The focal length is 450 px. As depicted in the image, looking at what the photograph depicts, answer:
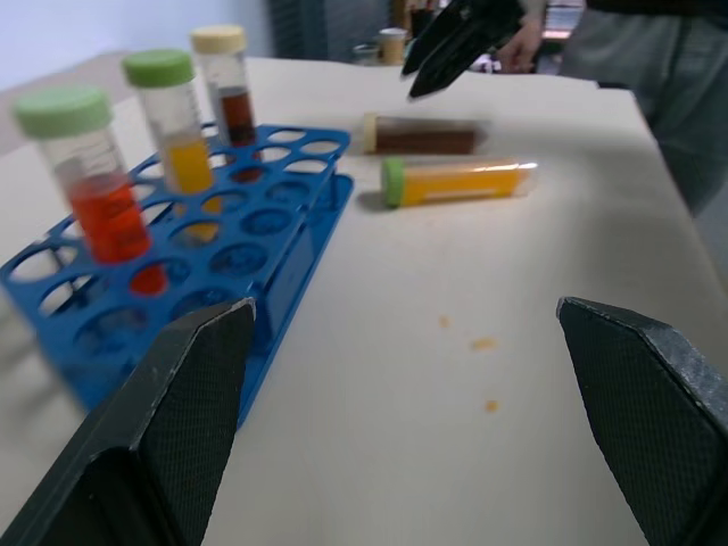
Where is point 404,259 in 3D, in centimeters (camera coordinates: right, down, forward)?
(2.5, -0.9, 28.8)

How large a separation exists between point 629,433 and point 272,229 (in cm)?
20.8

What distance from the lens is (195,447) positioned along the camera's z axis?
69 millimetres

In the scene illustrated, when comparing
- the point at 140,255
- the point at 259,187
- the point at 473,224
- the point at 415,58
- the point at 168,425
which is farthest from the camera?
the point at 415,58

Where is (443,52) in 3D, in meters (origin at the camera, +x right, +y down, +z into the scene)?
(0.064, -0.185, 0.374)

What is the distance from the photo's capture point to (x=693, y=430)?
6.1 cm

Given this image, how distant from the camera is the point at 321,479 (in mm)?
175

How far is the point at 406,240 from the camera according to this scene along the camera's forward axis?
0.31 meters

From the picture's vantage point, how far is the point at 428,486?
171mm

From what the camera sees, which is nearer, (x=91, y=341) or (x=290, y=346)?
(x=91, y=341)

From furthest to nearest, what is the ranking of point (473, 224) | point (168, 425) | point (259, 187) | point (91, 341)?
point (473, 224), point (259, 187), point (91, 341), point (168, 425)

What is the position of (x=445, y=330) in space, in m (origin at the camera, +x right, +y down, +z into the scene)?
(0.042, 0.030, 0.238)

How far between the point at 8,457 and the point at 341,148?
0.25 meters

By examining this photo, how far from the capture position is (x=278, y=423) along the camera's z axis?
0.640 feet

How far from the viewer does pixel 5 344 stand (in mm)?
234

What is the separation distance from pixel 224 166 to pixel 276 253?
0.12 meters

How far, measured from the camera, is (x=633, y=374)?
0.07 m

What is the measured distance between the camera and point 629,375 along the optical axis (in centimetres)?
7.4

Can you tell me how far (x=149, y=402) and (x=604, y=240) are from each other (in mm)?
311

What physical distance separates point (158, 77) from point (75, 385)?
15.2 cm

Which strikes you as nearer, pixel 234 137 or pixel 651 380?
pixel 651 380

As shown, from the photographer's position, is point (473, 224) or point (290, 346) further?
point (473, 224)

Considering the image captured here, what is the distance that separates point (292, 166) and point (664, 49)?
0.82 m
